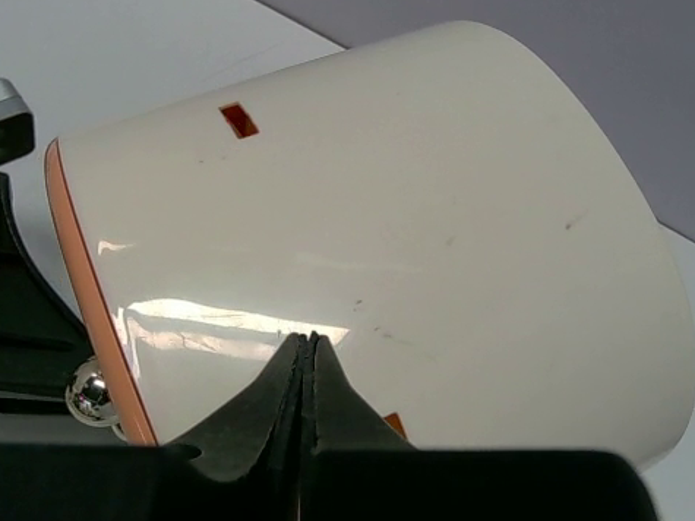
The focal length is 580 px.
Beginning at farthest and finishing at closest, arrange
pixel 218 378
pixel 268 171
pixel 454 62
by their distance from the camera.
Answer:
pixel 454 62 → pixel 268 171 → pixel 218 378

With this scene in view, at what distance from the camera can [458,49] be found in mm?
203

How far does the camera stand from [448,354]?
162mm

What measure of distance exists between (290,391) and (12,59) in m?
0.478

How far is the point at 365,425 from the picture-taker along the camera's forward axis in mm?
88

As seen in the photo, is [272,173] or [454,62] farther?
[454,62]

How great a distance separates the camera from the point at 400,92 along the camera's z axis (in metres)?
0.186

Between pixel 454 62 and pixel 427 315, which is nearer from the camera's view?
pixel 427 315

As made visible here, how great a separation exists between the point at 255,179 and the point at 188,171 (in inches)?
0.77

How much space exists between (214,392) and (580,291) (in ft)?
0.364

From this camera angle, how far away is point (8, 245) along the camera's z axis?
249 mm

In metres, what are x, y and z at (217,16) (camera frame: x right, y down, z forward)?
(-0.113, -0.210, 0.499)

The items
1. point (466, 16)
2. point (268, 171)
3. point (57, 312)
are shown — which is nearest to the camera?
point (268, 171)

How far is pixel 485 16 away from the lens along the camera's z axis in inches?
16.39

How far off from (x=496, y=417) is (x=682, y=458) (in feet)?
1.067

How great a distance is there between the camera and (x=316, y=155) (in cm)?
17.1

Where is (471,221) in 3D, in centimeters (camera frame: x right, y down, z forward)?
(3.7, -1.1, 17.2)

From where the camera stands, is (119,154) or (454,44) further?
(454,44)

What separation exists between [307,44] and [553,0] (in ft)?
0.677

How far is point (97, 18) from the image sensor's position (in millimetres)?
484

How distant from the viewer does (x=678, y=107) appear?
39.3 centimetres

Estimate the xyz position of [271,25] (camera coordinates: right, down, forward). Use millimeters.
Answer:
(-66, -203, 502)

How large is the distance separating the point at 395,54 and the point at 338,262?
84mm
